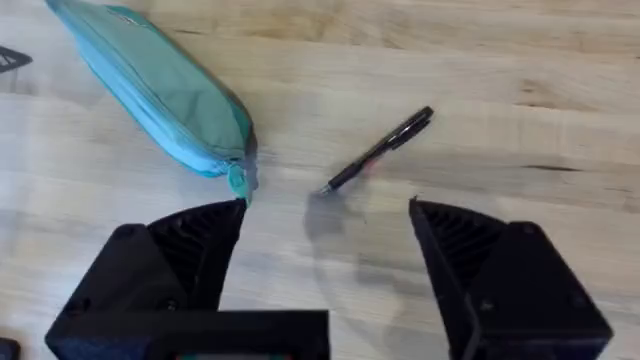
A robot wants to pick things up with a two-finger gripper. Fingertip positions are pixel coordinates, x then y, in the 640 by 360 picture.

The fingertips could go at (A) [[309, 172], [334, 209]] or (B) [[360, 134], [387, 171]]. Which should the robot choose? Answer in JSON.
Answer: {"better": "B", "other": "misses"}

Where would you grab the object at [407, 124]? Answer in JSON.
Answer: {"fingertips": [[368, 136], [389, 163]]}

